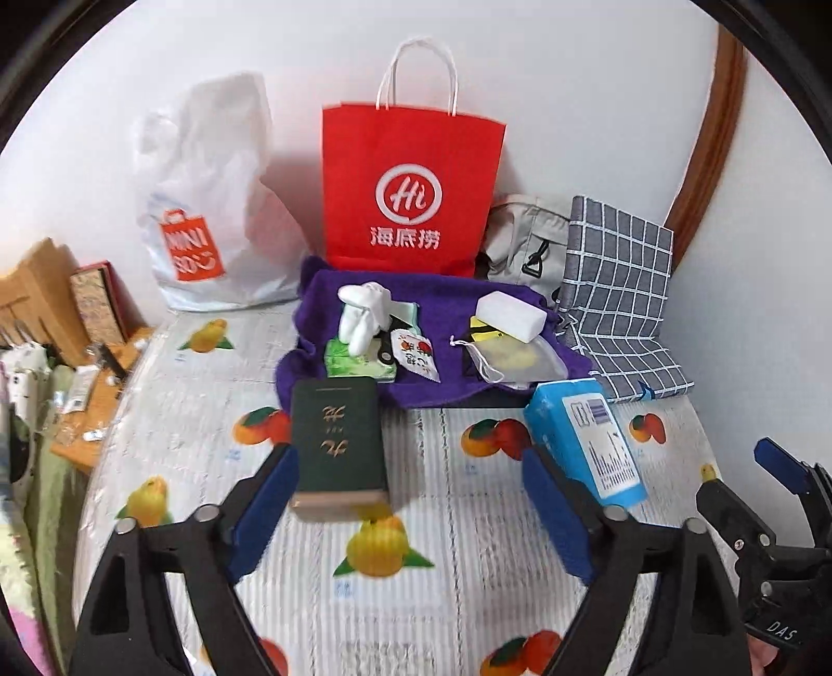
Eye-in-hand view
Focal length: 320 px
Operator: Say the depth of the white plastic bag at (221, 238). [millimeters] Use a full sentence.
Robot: The z-distance from the camera to the white plastic bag at (221, 238) is 303mm.
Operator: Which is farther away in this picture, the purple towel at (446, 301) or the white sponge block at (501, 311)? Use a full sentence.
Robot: Between the white sponge block at (501, 311) and the purple towel at (446, 301), the one that lies farther from the camera is the purple towel.
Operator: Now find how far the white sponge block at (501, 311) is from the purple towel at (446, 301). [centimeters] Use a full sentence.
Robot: The purple towel at (446, 301) and the white sponge block at (501, 311) sit about 10.6cm from each other.
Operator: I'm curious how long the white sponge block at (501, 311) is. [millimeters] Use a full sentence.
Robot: Lengthwise, the white sponge block at (501, 311) comes in at around 89mm.
